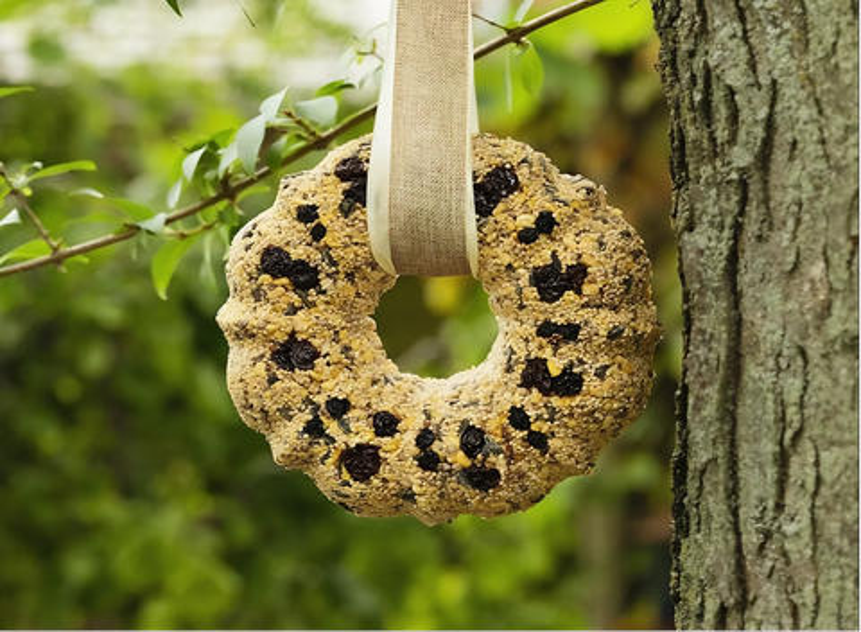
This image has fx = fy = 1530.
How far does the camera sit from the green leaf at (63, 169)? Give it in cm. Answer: 95.8 cm.
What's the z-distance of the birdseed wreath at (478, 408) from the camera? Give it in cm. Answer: 85.0 cm.
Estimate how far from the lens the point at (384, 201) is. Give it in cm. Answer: 84.3 cm.
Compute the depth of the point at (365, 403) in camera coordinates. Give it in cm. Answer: 86.8 cm.
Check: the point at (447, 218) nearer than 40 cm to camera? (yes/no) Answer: No.
